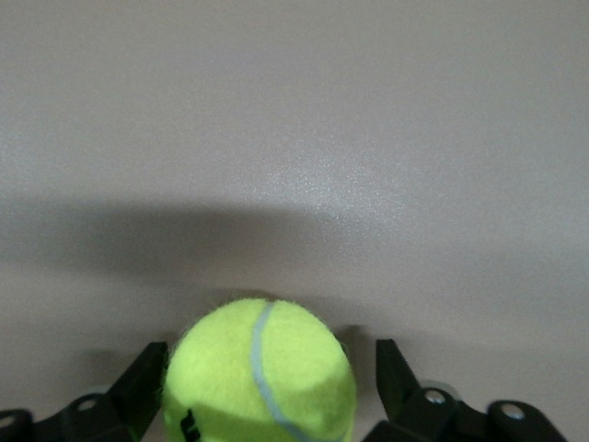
In this image, is the ball less than 100 millimeters from the tips of the fingers?
Yep.
